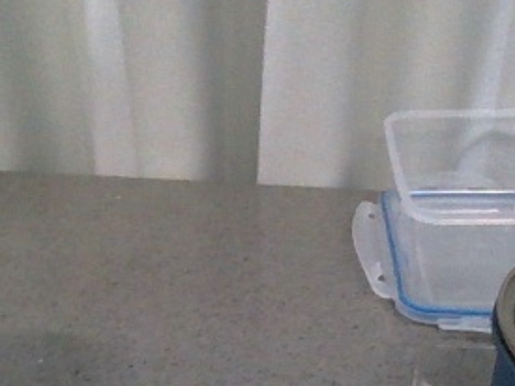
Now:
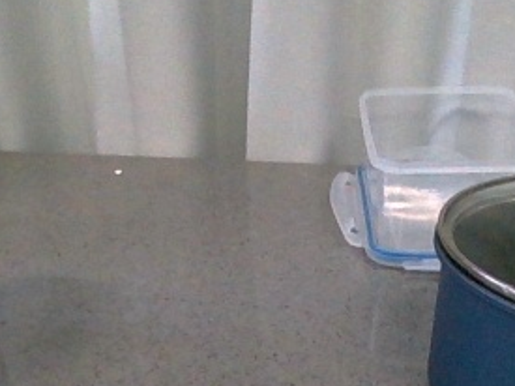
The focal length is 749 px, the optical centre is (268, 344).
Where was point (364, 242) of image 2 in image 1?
[393, 293]
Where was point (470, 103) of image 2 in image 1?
[505, 126]
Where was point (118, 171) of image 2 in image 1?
[119, 197]
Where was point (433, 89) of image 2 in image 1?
[464, 111]
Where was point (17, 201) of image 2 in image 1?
[9, 233]
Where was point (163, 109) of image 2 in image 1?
[168, 127]
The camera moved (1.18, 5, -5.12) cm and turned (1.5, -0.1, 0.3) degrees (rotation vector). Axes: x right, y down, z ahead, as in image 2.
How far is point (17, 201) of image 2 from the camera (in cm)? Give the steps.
Match in image 1: (9, 233)
Lens distortion: small
Corrected for the turn = (9, 233) rotated by (-1.5, 0.1, -0.3) degrees = (11, 254)
Disparity in y = 254 − 201 = 53 px
Pixels from centre = 254 − 344 = -90 px
Depth = (focal length × move down − pixels from centre × move ahead) / disparity = (749 × 5 − (-90) × (-5.12)) / 53 = (3745 − 460.8) / 53 = 3284.2 / 53 = 62.0 cm
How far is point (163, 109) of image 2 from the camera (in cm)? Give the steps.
Match in image 1: (168, 127)
Lens distortion: small
Corrected for the turn = (168, 127) rotated by (-1.5, 0.1, -0.3) degrees = (169, 149)
Disparity in y = 149 − 109 = 40 px
Pixels from centre = 149 − 344 = -195 px
Depth = (focal length × move down − pixels from centre × move ahead) / disparity = (749 × 5 − (-195) × (-5.12)) / 40 = (3745 − 998.4) / 40 = 2746.6 / 40 = 68.7 cm
